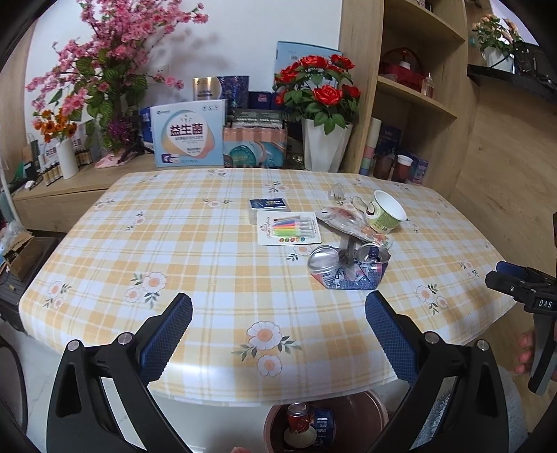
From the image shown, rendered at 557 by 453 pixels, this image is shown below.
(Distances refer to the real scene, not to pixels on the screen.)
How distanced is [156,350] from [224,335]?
17.1 cm

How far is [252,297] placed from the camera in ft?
0.884

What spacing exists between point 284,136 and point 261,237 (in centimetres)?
38.3

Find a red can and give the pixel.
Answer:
[298,416]

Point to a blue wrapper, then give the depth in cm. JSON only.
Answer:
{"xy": [352, 281], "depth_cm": 29.3}

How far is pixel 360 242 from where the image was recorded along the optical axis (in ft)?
1.223

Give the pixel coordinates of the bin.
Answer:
[369,415]

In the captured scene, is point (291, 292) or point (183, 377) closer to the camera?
point (183, 377)

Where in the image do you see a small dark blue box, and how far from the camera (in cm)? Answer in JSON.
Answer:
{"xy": [269, 204], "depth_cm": 41.0}

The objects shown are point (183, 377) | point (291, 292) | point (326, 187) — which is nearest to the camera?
point (183, 377)

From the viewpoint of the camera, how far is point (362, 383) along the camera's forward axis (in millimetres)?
189

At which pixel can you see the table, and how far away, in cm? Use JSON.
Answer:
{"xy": [216, 265], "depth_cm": 30.7}

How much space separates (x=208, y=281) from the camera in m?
0.282

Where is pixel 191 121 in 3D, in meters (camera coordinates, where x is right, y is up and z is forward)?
(-0.288, 0.368, 0.610)

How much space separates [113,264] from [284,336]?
291 millimetres

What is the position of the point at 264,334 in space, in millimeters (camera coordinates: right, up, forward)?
(-15, -119, 228)

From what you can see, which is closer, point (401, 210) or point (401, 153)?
point (401, 210)

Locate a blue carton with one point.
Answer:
[324,423]

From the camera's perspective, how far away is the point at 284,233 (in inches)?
14.47

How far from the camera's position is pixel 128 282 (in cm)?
25.5

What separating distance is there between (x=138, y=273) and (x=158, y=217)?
0.509ft

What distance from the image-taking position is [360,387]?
19.0 centimetres

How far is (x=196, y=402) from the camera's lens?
0.170 m
